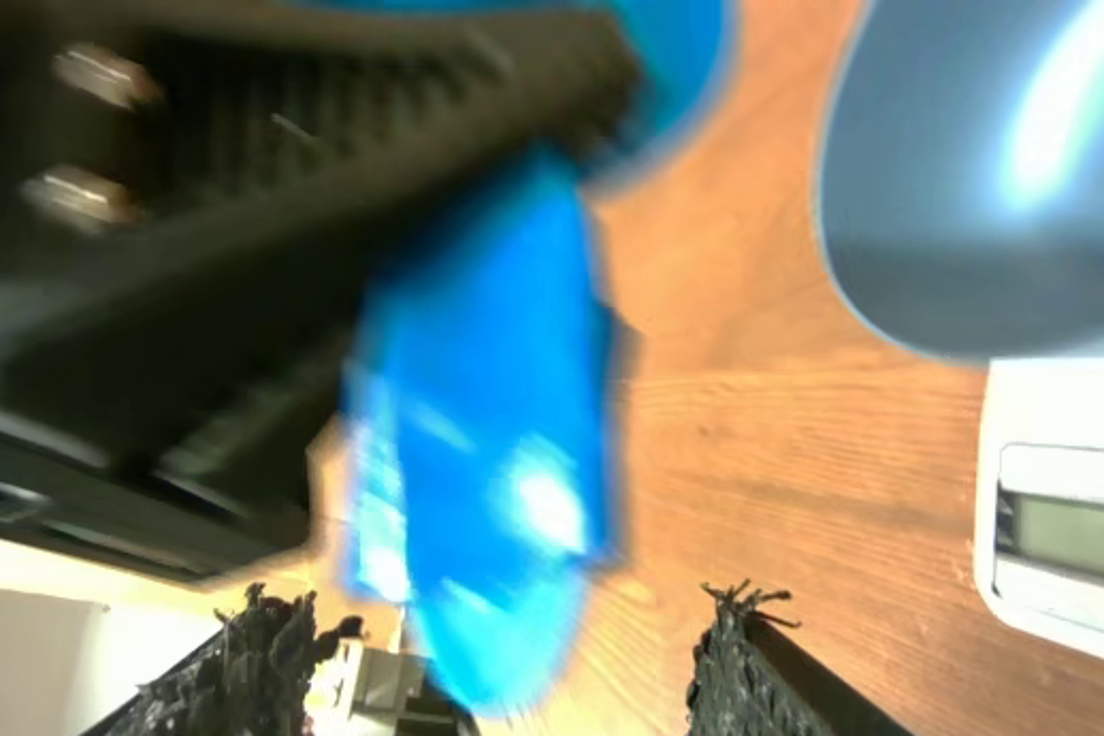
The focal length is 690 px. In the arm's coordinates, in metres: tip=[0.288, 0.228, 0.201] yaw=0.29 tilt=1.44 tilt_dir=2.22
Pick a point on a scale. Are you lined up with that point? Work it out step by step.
Scale: pixel (1090, 429)
Going straight down, the gripper lands at: (512, 635)
Offset right in the picture ≈ -0.005 m, ignoring height (the point only appears right of the landing spot because of the viewpoint)
Offset up in the picture ≈ 0.096 m
Picture right, in the arm's axes = (cos(yaw), sin(yaw)) = (cos(0.29), sin(0.29)) = (0.958, 0.286)
Picture up, in the arm's axes = (-sin(yaw), cos(yaw)) = (-0.286, 0.958)
Move = offset right × picture right + offset up × picture up = -0.005 × (0.958, 0.286) + 0.096 × (-0.286, 0.958) = (-0.032, 0.091) m
New position = tip + move = (0.288, 0.228) + (-0.032, 0.091) = (0.256, 0.319) m
Distance to move = √((-0.032)² + 0.091²) = 0.096 m
Lined up (within 0.02 m)? 0.096 ≥ 0.02, so no
